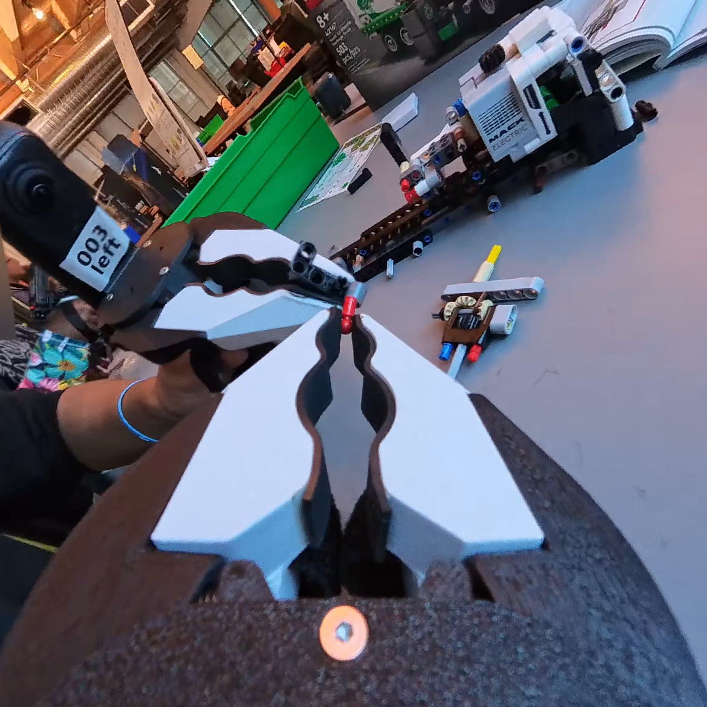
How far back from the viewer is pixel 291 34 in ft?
14.292

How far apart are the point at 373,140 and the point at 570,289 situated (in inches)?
16.59

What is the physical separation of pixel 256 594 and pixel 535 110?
0.795 ft

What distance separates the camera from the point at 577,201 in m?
0.214

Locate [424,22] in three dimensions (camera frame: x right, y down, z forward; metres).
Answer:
(0.082, -0.391, 0.478)

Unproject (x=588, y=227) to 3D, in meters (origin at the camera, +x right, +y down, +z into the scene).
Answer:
(0.115, -0.062, 0.199)

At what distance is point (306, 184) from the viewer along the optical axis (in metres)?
0.597

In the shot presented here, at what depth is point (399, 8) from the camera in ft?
1.567

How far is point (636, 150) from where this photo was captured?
207 mm

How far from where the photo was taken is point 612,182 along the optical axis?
20.6cm

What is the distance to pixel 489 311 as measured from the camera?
19.4cm

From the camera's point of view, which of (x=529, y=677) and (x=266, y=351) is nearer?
(x=529, y=677)

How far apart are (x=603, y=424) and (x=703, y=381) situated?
0.032m

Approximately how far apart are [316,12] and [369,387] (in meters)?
0.612

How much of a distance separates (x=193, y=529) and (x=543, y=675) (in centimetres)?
5.3

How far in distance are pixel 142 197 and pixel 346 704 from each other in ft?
10.351

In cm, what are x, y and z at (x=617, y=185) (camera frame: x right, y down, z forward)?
(13.1, -8.3, 20.1)

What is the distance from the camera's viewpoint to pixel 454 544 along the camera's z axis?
2.49 inches

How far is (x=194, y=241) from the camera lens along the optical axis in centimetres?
22.2
